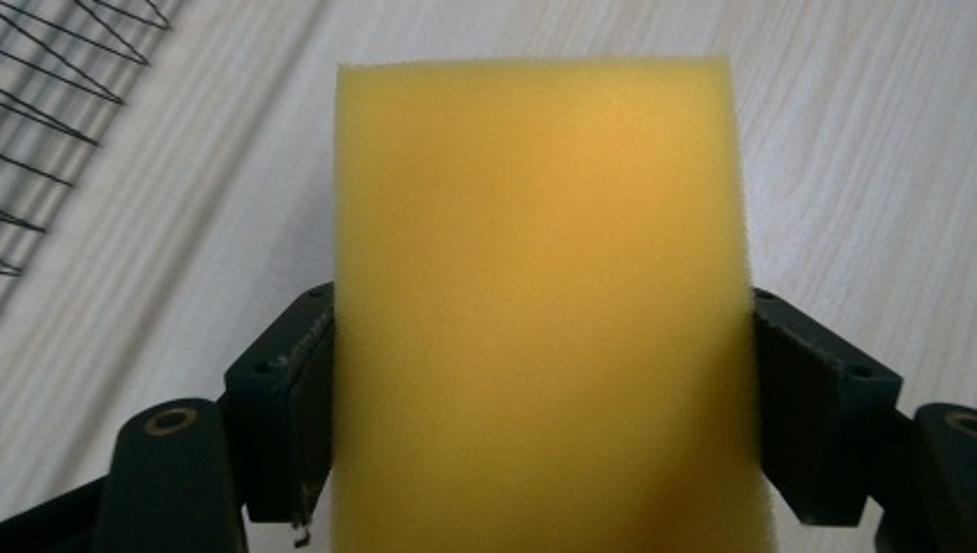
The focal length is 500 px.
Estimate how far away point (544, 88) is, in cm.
7.9
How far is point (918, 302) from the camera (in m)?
0.144
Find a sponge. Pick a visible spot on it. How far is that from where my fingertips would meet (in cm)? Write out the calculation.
Where the fingertips would meet: pixel (531, 310), depth ≈ 11.4 cm
Sponge: pixel (542, 312), depth ≈ 7.7 cm
Ahead = object depth − fingertip depth = 7.7 − 11.4 = -3.7 cm
Right of the fingertips ≈ -0.1 cm
Down from the fingertips ≈ -0.2 cm
Straight-line distance = √(ahead² + right² + down²) = √((-3.7)² + (-0.1)² + (-0.2)²) = 3.7 cm
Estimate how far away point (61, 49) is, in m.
0.142
